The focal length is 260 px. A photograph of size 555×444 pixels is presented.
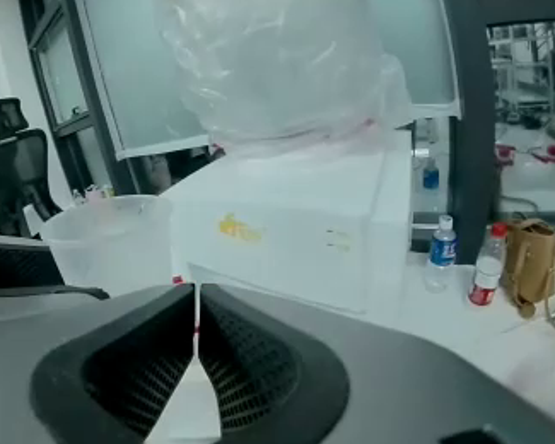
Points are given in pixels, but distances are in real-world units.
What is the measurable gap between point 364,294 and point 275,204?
0.112 m

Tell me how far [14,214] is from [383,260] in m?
1.470

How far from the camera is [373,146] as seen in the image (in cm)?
28.9

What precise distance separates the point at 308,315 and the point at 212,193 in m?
0.217

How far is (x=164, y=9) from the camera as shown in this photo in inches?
8.41

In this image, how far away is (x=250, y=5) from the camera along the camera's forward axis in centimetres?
17.9

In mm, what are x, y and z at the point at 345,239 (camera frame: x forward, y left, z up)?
(216, -55, -15)

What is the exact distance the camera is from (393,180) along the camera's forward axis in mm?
239

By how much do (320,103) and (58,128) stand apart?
2.249m

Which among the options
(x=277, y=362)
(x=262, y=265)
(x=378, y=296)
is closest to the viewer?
(x=277, y=362)

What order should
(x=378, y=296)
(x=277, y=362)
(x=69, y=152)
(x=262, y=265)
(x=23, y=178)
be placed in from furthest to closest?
(x=69, y=152) > (x=23, y=178) > (x=262, y=265) > (x=378, y=296) > (x=277, y=362)

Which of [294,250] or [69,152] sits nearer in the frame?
[294,250]

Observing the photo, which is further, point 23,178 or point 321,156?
point 23,178

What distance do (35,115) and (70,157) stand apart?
1.618ft

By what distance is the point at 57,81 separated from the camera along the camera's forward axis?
129.4cm

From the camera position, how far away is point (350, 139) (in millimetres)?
291

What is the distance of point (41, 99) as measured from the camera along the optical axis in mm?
1378

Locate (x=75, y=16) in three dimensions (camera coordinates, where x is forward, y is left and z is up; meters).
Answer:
(0.871, 1.109, 1.172)

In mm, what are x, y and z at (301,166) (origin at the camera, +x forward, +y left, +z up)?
(279, -27, 59)

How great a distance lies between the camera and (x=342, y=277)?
235 mm

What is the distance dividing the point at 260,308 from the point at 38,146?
5.043ft

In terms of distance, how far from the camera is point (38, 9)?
3.460ft

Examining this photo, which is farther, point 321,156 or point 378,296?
point 321,156
